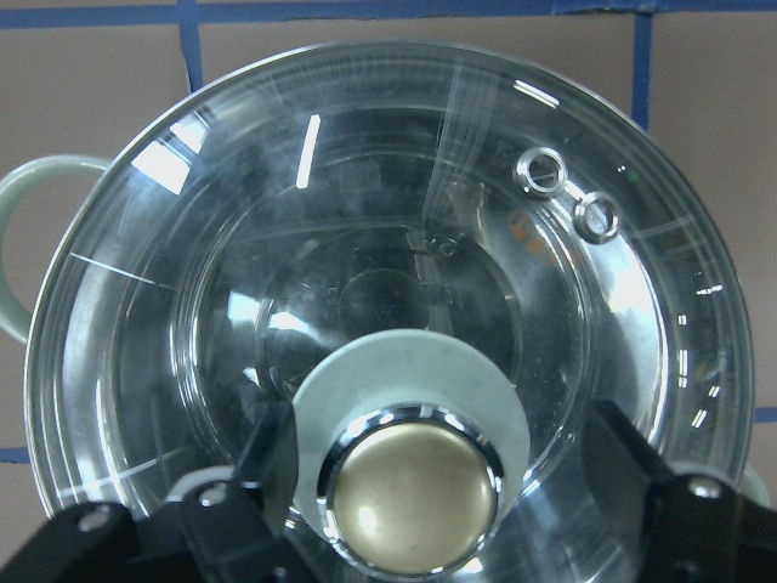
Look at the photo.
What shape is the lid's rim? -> The rim is round.
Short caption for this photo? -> Glass pot lid seen from above
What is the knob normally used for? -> It is used for lifting the lid by hand.
